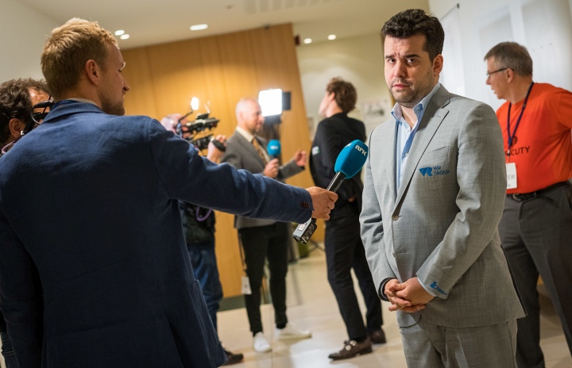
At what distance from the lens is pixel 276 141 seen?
187 inches

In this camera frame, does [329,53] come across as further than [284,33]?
Yes

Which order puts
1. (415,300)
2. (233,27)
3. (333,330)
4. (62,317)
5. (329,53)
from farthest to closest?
1. (329,53)
2. (233,27)
3. (333,330)
4. (415,300)
5. (62,317)

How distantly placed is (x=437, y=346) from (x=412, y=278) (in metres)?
0.24

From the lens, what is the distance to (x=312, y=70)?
10.5 meters

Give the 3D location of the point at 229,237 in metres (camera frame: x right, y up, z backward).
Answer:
(-0.71, -0.67, -7.36)

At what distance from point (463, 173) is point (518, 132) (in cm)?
161

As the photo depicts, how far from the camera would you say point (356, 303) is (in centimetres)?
412

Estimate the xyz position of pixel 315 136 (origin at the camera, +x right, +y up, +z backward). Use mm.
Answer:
(216, 343, -4258)

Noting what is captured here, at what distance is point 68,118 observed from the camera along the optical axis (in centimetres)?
158

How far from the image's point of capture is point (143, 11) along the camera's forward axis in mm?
5703

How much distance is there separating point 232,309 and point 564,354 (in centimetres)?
357

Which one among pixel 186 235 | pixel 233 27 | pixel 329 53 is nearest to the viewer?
pixel 186 235

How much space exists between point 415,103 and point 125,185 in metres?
1.05

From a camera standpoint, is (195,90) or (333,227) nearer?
(333,227)

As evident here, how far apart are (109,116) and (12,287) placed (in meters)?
0.54

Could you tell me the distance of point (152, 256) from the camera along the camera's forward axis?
1545 mm

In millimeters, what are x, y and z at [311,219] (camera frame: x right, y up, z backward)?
(80, -109, -1815)

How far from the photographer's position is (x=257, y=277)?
14.9 ft

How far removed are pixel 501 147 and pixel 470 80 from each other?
284 centimetres

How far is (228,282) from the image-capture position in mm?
7234

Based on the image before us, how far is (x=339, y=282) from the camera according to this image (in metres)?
4.15

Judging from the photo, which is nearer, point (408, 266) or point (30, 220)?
point (30, 220)
